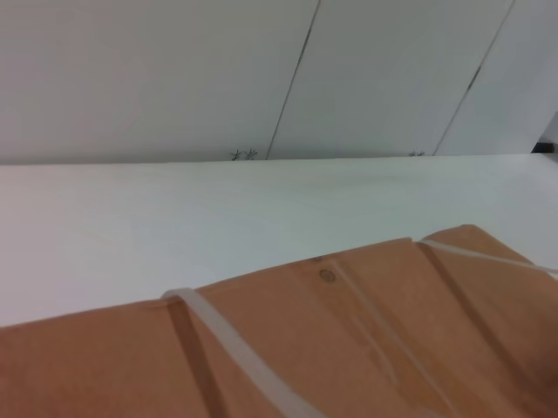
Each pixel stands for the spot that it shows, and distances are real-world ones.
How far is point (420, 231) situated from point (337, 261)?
0.229 meters

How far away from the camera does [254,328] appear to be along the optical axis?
46.3 centimetres

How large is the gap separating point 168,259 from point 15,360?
0.204m

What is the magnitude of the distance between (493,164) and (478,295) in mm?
598

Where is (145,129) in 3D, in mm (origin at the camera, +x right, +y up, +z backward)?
(-168, 108, -698)

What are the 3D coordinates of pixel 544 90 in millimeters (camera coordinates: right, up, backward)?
(583, 261, -1154)

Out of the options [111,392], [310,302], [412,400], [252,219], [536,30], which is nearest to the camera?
[111,392]

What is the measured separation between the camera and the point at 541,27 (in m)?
1.004

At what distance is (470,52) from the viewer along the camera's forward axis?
93.8 cm

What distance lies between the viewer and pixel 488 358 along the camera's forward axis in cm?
53.4

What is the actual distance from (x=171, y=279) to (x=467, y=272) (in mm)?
367

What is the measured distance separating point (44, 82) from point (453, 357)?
51.9 centimetres

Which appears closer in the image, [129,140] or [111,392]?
[111,392]

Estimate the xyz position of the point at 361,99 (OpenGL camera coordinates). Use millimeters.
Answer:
(144, 183, -871)

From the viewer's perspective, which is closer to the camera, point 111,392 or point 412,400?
point 111,392

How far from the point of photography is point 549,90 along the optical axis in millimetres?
1166

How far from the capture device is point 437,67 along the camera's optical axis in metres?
0.916

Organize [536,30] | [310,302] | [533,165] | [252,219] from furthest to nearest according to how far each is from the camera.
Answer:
1. [533,165]
2. [536,30]
3. [252,219]
4. [310,302]

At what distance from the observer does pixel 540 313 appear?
632mm

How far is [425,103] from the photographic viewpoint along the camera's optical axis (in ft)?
3.155

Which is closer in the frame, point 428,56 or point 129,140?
point 129,140

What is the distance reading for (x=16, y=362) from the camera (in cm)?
37.3

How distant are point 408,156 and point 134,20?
2.010 feet
